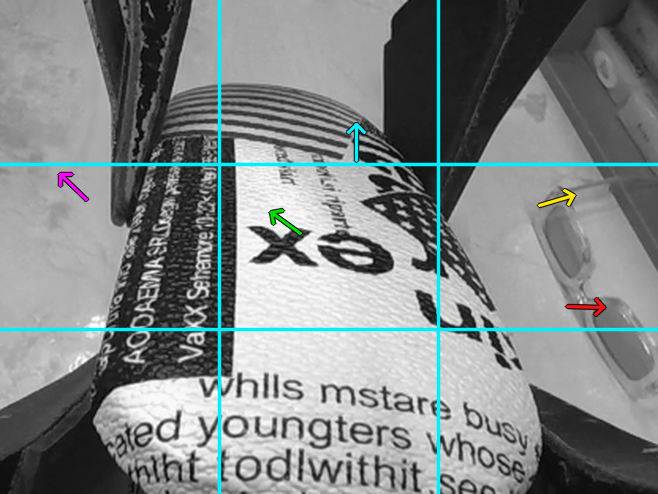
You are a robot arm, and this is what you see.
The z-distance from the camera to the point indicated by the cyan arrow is 13.8cm.
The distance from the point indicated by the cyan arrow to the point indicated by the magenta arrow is 37.3cm.
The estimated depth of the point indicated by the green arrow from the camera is 9.6cm.
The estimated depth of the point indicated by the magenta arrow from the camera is 45.0cm.
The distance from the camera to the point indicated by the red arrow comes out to 40.0cm.
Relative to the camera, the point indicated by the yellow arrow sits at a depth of 47.9cm.
